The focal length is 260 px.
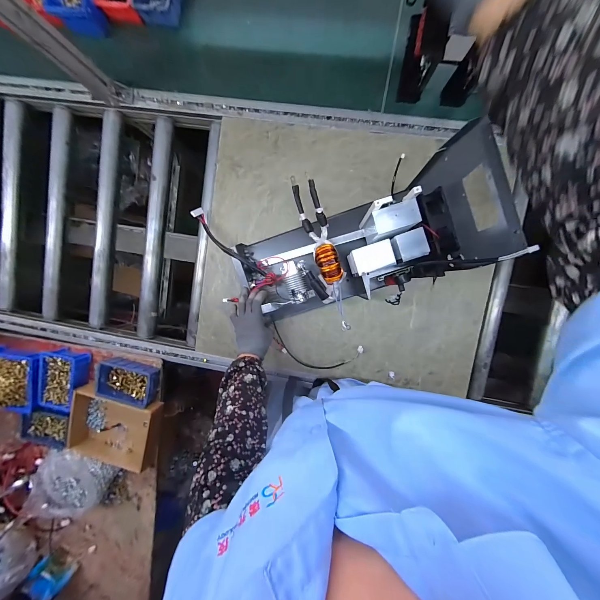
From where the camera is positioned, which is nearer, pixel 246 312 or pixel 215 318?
pixel 246 312

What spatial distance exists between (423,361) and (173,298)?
90.8cm

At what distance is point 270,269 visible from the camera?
2.174 feet

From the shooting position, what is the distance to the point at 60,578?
28.58 inches

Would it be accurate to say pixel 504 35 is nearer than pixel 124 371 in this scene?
Yes

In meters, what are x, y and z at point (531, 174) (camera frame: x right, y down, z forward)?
(0.228, -0.123, 0.254)

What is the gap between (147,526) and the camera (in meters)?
0.742

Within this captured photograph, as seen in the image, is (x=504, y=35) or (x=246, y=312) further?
(x=246, y=312)

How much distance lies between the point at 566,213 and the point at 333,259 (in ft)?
1.143

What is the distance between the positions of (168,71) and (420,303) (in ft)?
2.798

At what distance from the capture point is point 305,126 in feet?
2.024

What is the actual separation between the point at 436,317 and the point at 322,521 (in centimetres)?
55.2

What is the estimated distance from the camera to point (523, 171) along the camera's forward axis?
10.19 inches

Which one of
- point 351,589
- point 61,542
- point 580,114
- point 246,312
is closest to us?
point 351,589

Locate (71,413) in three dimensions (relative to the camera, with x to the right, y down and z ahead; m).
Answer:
(-0.594, 0.296, 0.672)

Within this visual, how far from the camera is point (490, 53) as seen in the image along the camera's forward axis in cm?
20.8

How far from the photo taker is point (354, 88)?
2.066 ft

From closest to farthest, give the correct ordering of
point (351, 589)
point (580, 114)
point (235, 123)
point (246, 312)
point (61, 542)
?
point (351, 589) → point (580, 114) → point (246, 312) → point (235, 123) → point (61, 542)

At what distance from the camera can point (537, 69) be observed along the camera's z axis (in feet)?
0.648

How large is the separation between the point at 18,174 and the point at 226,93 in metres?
0.644

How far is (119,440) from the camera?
2.365ft

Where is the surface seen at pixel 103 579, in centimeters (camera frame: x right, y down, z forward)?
(-58.9, 83.9, 77.5)

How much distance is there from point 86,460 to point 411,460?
0.867m
